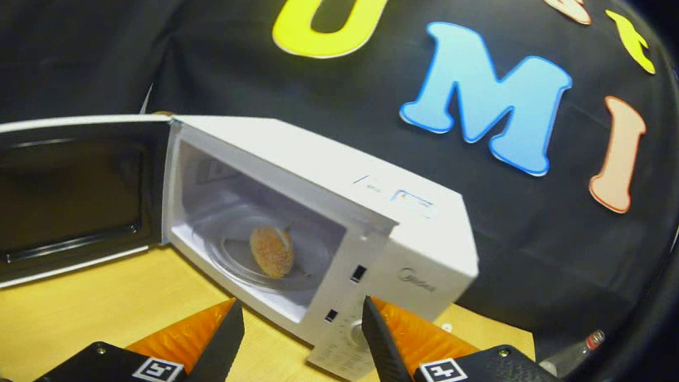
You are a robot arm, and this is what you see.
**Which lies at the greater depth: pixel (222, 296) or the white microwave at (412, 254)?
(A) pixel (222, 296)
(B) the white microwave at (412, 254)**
A

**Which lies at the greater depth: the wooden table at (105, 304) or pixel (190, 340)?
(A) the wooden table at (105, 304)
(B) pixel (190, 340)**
A

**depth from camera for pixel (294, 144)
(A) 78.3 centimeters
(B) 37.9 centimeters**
B

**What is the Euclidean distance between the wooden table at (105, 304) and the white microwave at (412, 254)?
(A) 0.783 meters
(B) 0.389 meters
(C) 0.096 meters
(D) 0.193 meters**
B

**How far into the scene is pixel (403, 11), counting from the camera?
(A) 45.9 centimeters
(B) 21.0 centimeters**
A

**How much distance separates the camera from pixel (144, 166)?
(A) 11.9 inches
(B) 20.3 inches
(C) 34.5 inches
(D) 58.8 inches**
A

